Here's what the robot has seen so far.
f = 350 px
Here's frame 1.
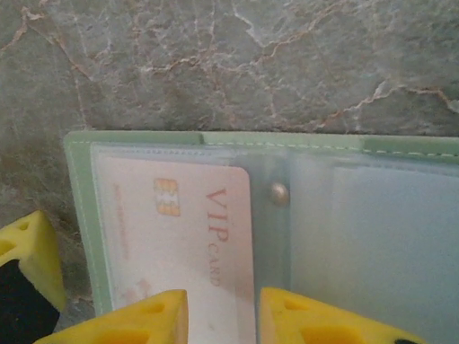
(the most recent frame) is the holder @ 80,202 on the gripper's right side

Nope

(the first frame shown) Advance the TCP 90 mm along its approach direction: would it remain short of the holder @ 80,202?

Nope

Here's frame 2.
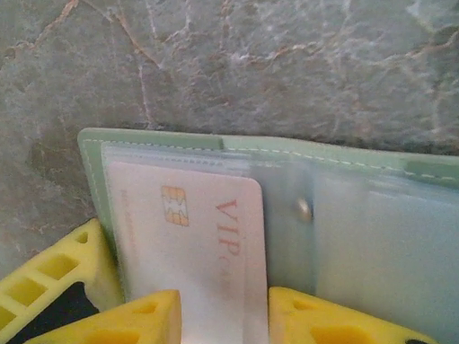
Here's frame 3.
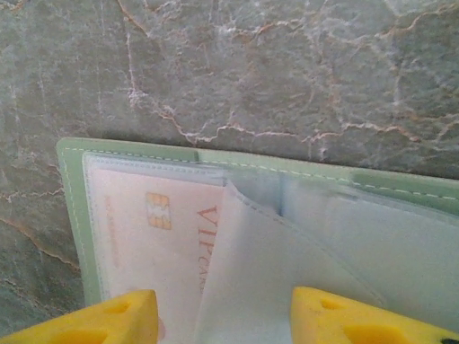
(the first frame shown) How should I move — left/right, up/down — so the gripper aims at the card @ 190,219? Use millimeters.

left by 10, then up by 13

